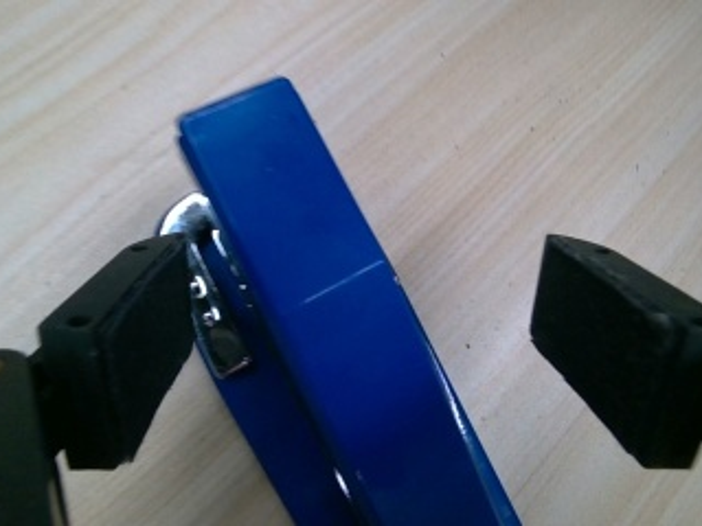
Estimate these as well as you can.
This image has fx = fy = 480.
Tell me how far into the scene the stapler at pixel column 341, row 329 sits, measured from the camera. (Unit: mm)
81
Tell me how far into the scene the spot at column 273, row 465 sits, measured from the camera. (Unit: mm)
122
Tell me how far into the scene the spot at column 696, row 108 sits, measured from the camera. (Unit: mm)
179
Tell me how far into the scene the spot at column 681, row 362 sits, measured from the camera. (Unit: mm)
68
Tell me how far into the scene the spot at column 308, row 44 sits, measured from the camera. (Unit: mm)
159
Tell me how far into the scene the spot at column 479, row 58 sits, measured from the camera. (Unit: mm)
168
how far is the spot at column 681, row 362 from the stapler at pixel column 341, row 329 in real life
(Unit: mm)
50
